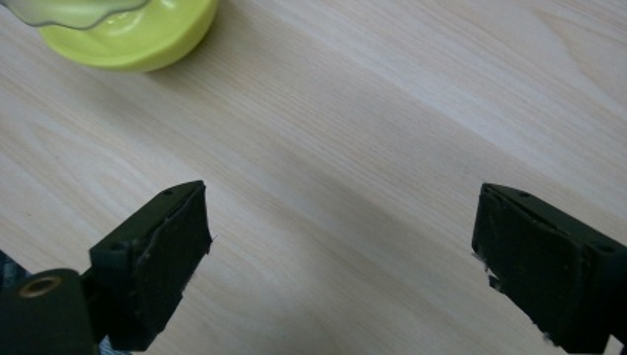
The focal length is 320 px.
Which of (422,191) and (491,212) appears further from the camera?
(422,191)

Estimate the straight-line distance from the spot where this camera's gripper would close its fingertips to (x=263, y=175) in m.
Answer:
0.063

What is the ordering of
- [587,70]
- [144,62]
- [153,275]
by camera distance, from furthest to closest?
[587,70], [144,62], [153,275]

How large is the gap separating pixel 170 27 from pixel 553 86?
0.578ft

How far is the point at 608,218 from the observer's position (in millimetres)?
148

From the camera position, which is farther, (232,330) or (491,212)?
(232,330)

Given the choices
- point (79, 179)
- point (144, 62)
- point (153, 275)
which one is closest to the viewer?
point (153, 275)

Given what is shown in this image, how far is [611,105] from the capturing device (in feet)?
0.497

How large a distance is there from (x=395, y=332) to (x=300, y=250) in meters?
0.059

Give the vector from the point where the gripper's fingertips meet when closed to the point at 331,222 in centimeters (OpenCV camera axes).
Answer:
(0.1, 1.6, 4.7)

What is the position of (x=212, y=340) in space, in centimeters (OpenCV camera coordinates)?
(-5.1, 8.2, 16.0)

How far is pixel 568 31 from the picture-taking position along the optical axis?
156mm

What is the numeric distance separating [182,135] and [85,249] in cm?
8.1

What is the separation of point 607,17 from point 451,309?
0.160 m

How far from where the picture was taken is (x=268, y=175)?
0.164 meters

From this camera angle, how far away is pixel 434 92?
16.0 cm

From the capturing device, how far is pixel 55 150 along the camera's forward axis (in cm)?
17.8

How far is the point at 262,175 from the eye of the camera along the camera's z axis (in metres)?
0.165

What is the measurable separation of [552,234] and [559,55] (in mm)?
133

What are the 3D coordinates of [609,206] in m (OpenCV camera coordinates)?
(0.138, 0.014, 0.148)

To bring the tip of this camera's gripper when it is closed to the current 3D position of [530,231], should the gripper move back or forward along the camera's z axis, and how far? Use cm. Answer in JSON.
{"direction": "back", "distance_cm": 3.9}

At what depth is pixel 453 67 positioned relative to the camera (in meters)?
0.160

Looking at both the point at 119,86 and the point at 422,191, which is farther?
the point at 119,86

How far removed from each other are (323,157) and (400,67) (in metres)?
0.060

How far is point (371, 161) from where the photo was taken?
16.0 cm

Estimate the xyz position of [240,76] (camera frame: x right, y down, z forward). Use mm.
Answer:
(-39, -54, 170)

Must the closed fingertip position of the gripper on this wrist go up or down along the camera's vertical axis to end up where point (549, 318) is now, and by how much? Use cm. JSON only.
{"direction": "down", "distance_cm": 2.4}
